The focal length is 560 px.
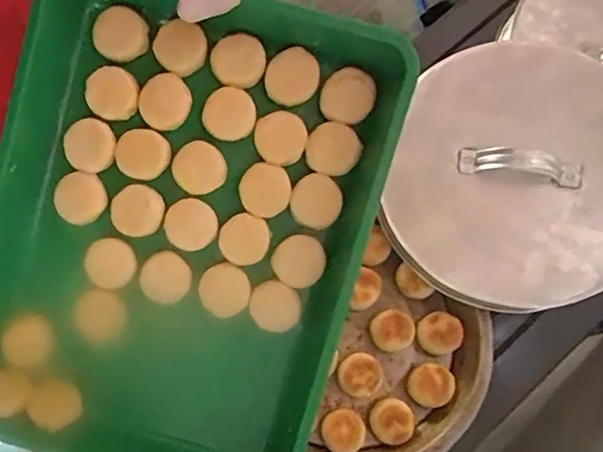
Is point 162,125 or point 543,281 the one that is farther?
point 543,281

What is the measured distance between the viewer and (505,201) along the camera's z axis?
557 millimetres

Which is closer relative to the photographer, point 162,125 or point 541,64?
point 162,125

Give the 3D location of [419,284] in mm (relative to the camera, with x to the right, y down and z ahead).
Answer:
(111, 58, 561)

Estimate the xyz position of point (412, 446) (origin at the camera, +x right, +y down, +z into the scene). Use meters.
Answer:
(0.098, 0.202, 0.517)

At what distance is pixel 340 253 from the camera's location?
0.420 m

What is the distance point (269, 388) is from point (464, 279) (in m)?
0.202

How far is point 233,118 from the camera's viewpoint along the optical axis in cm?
42.8

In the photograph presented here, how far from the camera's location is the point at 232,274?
432 millimetres

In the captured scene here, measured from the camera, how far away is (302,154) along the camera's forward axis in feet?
1.428

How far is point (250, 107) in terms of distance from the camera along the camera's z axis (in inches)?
16.80

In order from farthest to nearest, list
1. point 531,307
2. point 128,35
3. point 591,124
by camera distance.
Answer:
point 591,124, point 531,307, point 128,35

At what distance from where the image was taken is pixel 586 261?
21.23 inches

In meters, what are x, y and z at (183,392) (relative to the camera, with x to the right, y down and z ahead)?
(-0.098, 0.136, 0.443)

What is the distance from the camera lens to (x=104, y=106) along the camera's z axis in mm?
418

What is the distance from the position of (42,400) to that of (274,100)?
29.1 centimetres

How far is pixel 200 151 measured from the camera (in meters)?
0.429

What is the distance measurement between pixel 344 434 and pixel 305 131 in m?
0.272

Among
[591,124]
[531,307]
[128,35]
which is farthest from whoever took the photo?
[591,124]

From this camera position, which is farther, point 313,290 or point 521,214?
point 521,214

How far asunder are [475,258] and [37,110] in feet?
1.285

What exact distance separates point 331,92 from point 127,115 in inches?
6.06

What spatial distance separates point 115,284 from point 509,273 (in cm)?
34.3
